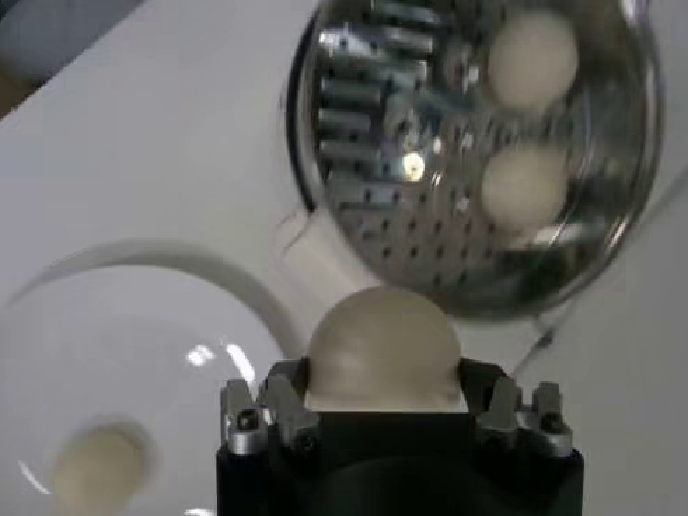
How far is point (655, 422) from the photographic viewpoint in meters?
0.658

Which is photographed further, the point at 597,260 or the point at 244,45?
the point at 244,45

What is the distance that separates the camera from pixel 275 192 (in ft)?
1.649

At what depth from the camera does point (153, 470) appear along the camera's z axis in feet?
1.640

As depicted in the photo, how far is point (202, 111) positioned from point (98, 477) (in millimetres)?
390

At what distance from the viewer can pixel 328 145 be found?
369 mm

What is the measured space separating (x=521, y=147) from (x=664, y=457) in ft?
1.932

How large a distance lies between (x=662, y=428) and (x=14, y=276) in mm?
857

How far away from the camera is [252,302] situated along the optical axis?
51.2 centimetres

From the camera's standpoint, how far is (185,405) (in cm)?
50.1

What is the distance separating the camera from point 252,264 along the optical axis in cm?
50.6

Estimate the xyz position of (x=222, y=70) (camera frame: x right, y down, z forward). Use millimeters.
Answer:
(-124, -192, 475)

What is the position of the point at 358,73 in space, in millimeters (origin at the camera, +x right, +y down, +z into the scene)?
(12, -147, 367)

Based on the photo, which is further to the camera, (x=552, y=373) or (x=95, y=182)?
(x=552, y=373)

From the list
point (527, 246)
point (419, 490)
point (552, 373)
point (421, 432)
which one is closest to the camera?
point (419, 490)

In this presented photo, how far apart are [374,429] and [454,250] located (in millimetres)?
276

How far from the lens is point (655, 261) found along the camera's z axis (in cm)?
61.9

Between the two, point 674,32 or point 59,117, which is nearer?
point 59,117

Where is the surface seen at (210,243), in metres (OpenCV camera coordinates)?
(-0.140, -0.016, 0.491)

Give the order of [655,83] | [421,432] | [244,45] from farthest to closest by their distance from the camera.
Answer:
[244,45] > [655,83] > [421,432]

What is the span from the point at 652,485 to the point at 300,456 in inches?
30.42

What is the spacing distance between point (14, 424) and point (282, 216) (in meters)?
0.331

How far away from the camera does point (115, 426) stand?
484 millimetres
